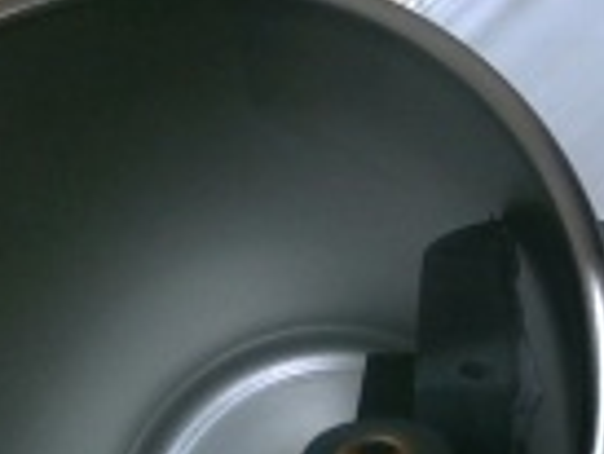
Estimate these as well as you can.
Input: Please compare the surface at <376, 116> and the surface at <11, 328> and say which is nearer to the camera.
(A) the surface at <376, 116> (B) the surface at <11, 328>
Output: (A) the surface at <376, 116>
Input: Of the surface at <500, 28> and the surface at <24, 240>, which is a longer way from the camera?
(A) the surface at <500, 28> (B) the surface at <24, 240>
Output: (A) the surface at <500, 28>
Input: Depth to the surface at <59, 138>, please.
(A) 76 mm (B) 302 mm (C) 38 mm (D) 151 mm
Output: (D) 151 mm
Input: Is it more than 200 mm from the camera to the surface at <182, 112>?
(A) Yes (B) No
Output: (B) No
